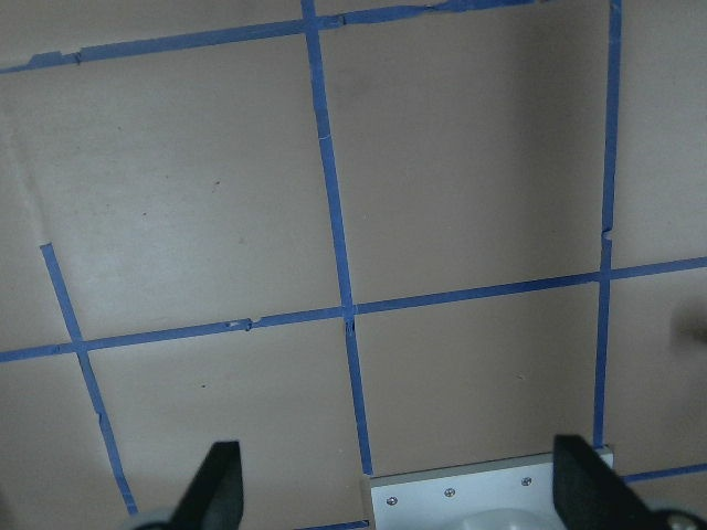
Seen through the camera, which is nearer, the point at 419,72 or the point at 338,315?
the point at 419,72

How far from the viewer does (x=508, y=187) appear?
1.442ft

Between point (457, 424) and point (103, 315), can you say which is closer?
point (103, 315)

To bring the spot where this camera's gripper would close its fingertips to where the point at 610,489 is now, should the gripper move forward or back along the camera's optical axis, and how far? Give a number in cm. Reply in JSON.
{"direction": "back", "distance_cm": 4.6}

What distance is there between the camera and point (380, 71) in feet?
1.326

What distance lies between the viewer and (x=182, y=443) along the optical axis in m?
0.506

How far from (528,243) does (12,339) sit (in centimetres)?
47.1

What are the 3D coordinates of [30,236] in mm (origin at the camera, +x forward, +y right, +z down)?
(432, -274, -24)

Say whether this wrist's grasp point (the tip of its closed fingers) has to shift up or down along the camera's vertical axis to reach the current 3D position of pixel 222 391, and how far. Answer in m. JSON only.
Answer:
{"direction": "down", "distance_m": 0.063}

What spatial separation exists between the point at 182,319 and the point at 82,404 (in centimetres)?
13.5

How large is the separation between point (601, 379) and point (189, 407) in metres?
0.403

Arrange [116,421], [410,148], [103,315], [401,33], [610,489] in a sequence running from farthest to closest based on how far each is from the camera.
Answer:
[116,421], [103,315], [410,148], [401,33], [610,489]

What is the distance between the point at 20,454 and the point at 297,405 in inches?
10.90

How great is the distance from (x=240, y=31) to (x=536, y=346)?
378 millimetres

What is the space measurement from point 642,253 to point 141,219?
442 mm

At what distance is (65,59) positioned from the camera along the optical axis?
15.33 inches

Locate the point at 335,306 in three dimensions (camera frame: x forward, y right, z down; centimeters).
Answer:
(46.7, -1.9, 3.8)

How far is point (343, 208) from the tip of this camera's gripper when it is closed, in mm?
299

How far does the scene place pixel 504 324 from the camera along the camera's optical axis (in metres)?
0.482

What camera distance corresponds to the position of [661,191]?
448mm

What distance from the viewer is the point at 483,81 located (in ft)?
1.347

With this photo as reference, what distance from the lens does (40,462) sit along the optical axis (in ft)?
1.655

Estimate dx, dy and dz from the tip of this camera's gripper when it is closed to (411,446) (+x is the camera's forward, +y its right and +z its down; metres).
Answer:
(0.361, 0.045, 0.127)

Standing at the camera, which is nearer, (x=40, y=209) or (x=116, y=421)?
(x=40, y=209)

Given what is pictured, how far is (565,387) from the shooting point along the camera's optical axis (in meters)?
0.508

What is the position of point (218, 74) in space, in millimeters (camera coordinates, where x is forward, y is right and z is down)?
(399, -107, -148)

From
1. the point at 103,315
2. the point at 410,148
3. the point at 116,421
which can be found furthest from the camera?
the point at 116,421
